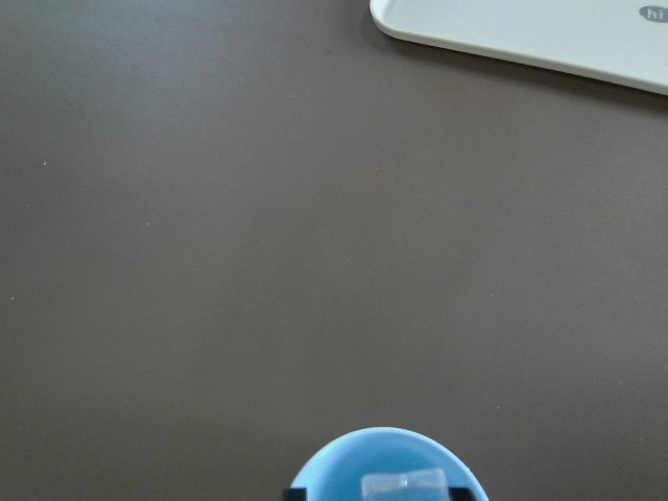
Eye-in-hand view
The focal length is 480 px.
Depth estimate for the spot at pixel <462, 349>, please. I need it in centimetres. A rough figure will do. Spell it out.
Twenty-seven centimetres.
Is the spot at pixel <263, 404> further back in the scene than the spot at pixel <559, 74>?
Nope.
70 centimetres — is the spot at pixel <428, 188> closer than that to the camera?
Yep.
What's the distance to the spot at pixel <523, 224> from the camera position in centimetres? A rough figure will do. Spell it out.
Twenty-nine centimetres.
